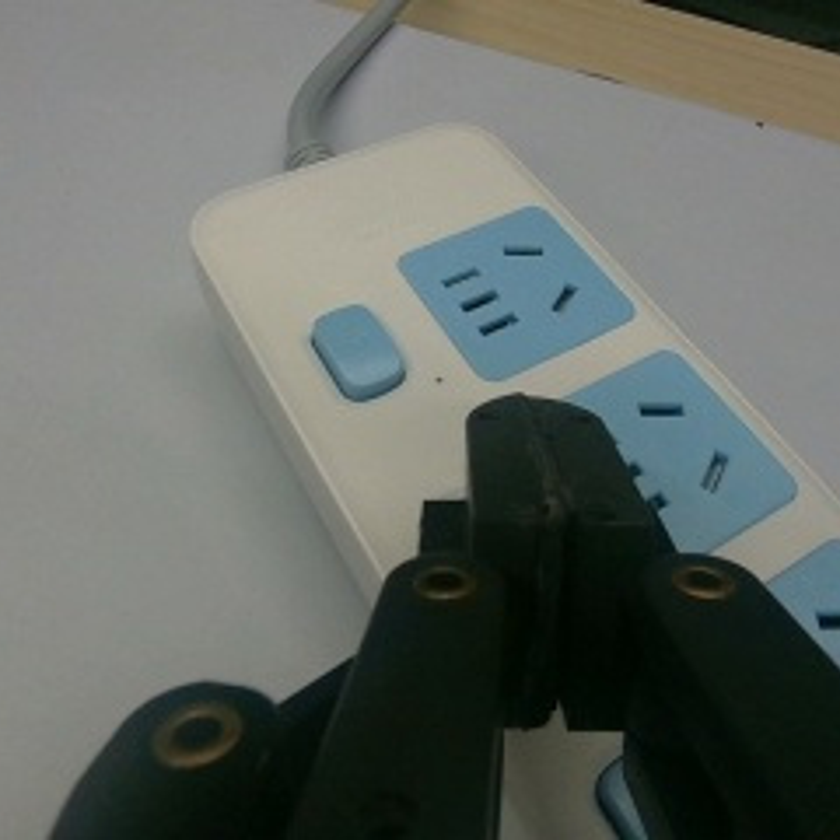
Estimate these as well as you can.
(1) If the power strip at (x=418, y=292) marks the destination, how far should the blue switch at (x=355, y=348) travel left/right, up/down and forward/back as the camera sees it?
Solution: right by 10 millimetres / up by 11 millimetres / forward by 10 millimetres
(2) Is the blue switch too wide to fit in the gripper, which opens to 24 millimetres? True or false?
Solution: false
